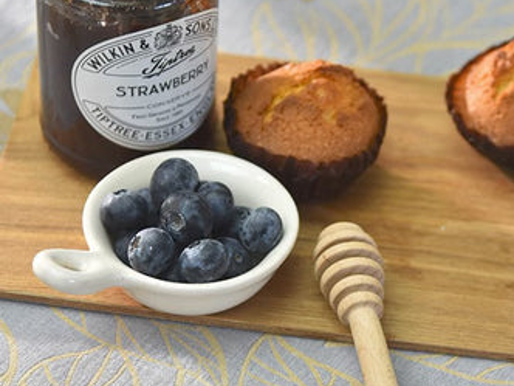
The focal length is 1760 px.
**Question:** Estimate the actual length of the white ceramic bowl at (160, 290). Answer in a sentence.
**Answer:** It's 3.9 inches long.

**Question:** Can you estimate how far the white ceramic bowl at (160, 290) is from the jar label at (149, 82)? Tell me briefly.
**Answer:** Around 3.4 inches, point to point.

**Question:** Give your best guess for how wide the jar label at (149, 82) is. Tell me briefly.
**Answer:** roughly 2.3 inches

